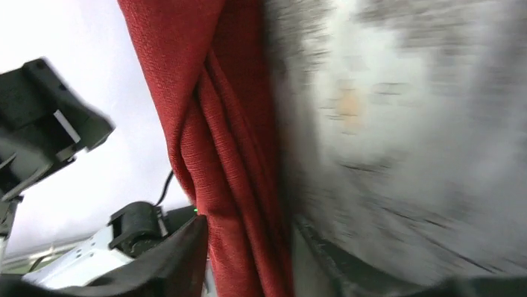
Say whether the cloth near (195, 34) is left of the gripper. yep
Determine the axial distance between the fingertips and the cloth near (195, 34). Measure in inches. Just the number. 1.8
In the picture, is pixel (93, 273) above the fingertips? nope
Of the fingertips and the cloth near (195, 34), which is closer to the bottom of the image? the fingertips
